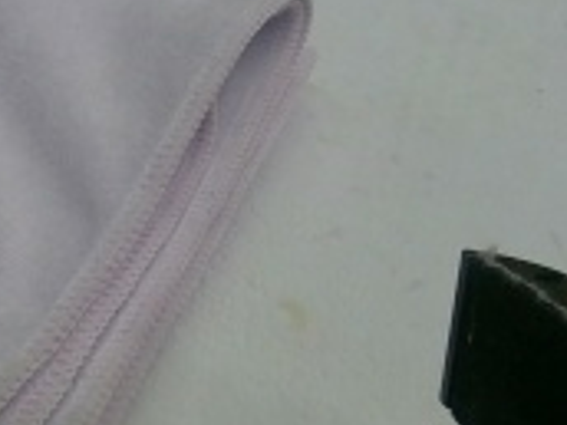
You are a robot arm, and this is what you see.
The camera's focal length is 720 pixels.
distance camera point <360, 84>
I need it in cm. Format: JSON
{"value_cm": 27.3}

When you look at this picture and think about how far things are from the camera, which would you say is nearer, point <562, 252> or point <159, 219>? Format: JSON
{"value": "point <159, 219>"}

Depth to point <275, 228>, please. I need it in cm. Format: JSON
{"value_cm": 21.3}

